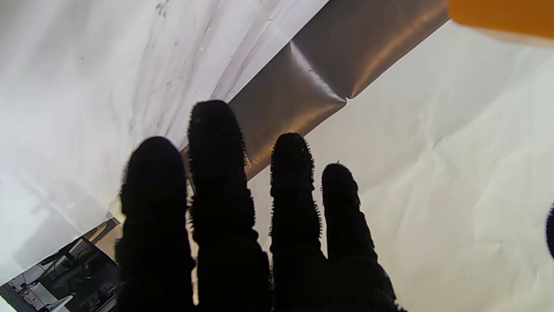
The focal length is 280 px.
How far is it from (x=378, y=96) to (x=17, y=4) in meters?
0.554

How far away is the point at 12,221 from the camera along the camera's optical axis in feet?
1.115

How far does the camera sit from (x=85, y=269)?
319.5 cm

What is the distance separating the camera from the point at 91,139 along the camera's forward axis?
1.032 ft

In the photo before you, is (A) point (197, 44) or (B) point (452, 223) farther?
(B) point (452, 223)

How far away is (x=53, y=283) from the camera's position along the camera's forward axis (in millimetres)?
3157

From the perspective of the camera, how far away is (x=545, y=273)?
56.1 centimetres

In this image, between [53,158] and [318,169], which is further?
[318,169]

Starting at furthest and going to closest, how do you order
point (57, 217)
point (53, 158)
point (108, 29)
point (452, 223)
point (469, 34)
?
point (452, 223)
point (469, 34)
point (57, 217)
point (53, 158)
point (108, 29)

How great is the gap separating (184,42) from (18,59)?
0.469ft

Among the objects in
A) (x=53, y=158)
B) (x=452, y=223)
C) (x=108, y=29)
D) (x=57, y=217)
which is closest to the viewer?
(x=108, y=29)

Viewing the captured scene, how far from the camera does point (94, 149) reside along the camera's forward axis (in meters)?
0.343

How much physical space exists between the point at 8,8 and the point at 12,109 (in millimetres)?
85

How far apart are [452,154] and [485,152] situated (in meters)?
0.065

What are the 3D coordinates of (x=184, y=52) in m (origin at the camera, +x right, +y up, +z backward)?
(-0.099, 0.111, -0.300)

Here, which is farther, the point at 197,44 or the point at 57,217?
the point at 57,217

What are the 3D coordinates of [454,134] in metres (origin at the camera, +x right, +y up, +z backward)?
(0.367, 0.045, -0.550)

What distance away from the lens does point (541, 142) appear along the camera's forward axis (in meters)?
0.521

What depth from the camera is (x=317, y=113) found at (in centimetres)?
60.8

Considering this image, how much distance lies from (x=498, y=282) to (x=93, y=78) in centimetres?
81.5

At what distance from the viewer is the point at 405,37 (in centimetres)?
53.6

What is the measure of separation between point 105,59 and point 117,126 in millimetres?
130

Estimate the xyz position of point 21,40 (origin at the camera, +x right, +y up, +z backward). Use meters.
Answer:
(-0.141, 0.064, -0.158)
